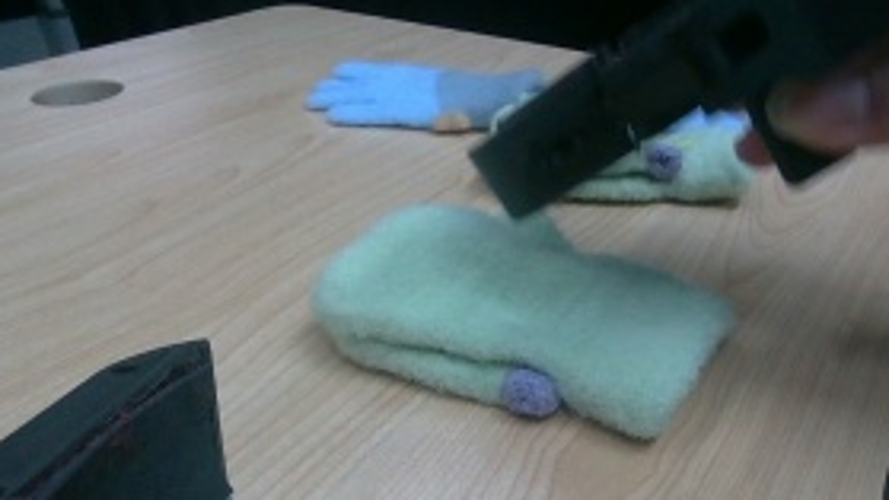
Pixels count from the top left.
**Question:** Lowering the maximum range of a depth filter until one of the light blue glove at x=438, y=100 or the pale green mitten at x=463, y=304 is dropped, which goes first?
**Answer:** the light blue glove

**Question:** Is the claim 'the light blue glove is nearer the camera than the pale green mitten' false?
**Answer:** yes

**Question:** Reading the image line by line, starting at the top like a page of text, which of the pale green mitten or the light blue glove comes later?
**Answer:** the pale green mitten

